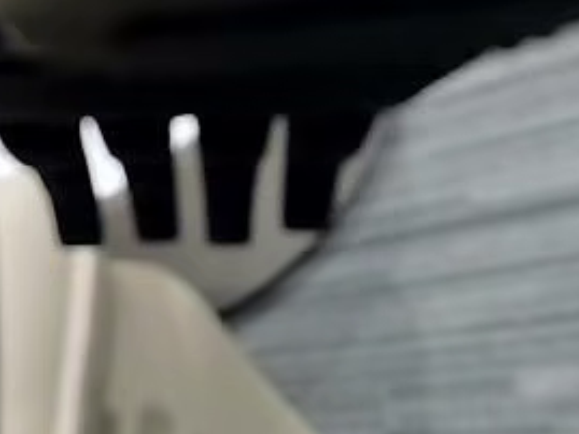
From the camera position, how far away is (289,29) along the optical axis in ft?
0.211

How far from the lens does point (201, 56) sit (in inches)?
2.68

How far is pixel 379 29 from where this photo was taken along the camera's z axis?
0.217 ft

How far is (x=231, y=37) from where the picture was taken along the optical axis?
64mm
